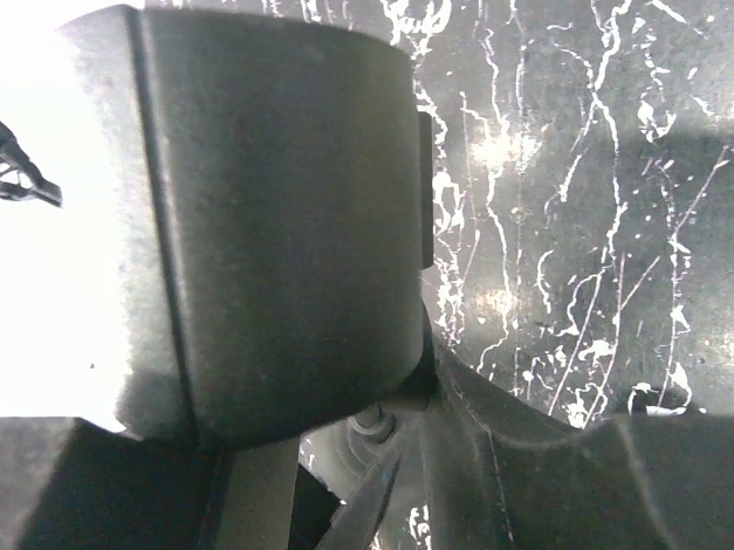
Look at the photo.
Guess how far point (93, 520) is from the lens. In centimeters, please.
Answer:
about 3.7 cm
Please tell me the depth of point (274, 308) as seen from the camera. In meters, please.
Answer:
about 0.061 m
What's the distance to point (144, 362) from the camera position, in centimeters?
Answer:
about 6.0 cm
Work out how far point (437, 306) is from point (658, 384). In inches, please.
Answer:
about 6.2 in
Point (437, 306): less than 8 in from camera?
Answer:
no
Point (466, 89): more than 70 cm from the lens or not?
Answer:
no
